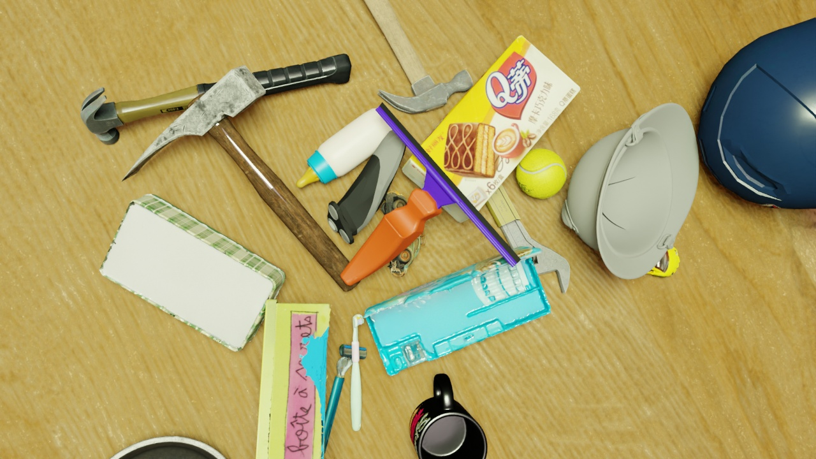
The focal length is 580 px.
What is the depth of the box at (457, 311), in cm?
71.7
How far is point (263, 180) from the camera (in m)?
0.722
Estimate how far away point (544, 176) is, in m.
0.748
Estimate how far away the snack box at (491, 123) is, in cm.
76.1
